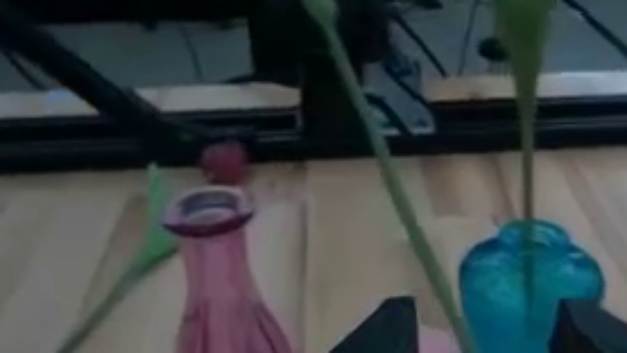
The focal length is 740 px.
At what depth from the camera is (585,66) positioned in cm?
304.9

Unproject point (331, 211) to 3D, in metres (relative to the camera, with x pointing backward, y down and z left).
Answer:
(-0.550, 0.026, -0.016)

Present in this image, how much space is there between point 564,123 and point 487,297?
35.2cm

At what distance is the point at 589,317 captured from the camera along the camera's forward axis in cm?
9.0

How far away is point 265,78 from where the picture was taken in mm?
788

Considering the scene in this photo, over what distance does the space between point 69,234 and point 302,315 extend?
0.644ft

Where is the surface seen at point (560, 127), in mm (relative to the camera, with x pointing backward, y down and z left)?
(-618, -43, -216)

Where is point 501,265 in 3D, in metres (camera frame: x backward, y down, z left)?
(-0.331, 0.041, -0.088)

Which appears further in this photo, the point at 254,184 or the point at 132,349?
the point at 254,184

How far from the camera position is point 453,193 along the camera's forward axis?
56.2 centimetres

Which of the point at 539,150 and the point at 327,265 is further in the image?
the point at 539,150

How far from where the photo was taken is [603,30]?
3.47 meters

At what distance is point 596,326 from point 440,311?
35.9 centimetres

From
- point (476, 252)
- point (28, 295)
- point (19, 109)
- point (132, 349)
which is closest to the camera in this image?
point (476, 252)

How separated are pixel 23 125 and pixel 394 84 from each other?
320 millimetres

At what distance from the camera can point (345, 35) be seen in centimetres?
58.5

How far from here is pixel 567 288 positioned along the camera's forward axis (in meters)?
0.32

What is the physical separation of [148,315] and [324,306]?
0.11 m

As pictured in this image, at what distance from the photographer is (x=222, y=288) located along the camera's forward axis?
0.28 meters

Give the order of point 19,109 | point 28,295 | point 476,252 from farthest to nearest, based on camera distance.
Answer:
point 19,109 > point 28,295 > point 476,252

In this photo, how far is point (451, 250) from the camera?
497 millimetres

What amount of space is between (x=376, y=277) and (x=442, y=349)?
10.6 centimetres

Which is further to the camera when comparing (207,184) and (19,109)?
(19,109)
